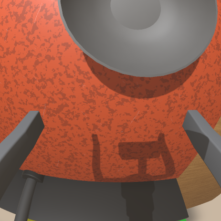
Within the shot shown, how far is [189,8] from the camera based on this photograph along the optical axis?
12.9cm

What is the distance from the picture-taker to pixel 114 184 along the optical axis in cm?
43.8

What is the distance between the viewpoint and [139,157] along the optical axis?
13.37 inches

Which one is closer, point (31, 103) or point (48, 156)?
point (31, 103)

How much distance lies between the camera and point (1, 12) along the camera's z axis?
0.137m

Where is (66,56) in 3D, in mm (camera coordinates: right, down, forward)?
(-72, -87, 198)

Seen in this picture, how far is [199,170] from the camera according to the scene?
1.612 m

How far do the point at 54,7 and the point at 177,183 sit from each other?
64.8 centimetres

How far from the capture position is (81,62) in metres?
0.205

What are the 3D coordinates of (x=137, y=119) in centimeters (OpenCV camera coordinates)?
(5.4, 1.8, 26.9)

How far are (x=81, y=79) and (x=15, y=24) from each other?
0.160 m

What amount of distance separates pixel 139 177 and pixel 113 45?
40.6 centimetres

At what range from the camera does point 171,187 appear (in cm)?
42.9

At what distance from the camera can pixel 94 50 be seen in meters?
0.144

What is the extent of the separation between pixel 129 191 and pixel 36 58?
479 millimetres

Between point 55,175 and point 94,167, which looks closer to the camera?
point 94,167
